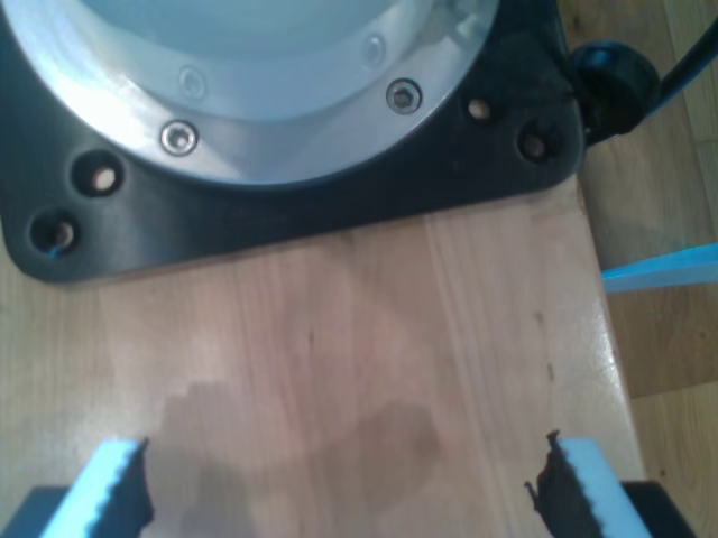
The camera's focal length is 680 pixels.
Weighing point (x=649, y=152) against the tabletop at (x=359, y=371) for camera distance, the nearer is the tabletop at (x=359, y=371).
Taking depth into account, point (x=380, y=62) and the tabletop at (x=359, y=371) are 8.6 centimeters apart.
The vector from point (x=66, y=144) to point (x=472, y=68) has a length of 10.0 centimeters.
From point (x=649, y=152) to point (x=457, y=396) it is 91.6 centimeters.
The range from the camera to point (x=472, y=68) is 16.2 centimeters.
Point (x=457, y=396) appears at a camera distance of 17.8 centimeters.
From the viewpoint of this photo, point (x=66, y=144) is 16.9 centimeters away.
The image puts point (x=380, y=62) at a depth of 11.7 centimeters.
